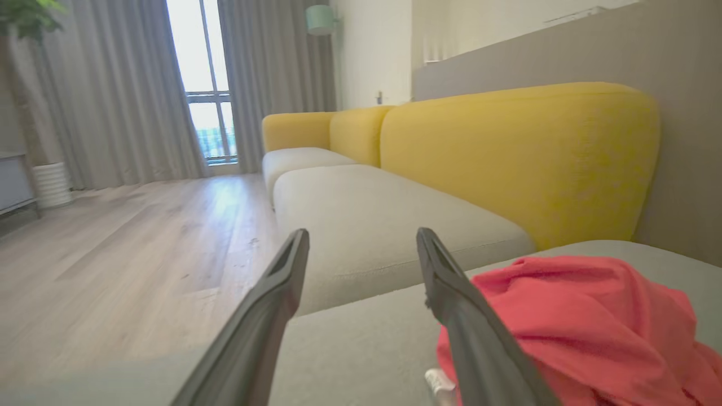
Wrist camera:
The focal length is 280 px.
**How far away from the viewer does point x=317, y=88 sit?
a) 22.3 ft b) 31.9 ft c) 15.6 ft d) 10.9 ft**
d) 10.9 ft

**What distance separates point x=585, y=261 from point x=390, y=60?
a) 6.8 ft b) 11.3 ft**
a) 6.8 ft

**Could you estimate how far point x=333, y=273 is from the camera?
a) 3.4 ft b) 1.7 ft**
b) 1.7 ft

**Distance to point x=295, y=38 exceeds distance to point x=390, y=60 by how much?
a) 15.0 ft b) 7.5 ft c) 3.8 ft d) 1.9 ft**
c) 3.8 ft

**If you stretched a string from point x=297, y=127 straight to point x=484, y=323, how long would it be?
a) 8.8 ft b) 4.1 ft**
a) 8.8 ft

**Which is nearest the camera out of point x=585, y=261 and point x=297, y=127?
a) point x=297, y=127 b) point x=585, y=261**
b) point x=585, y=261

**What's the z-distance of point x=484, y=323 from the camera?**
0.2 ft

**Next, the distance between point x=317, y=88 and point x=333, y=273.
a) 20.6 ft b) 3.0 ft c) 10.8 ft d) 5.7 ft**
c) 10.8 ft

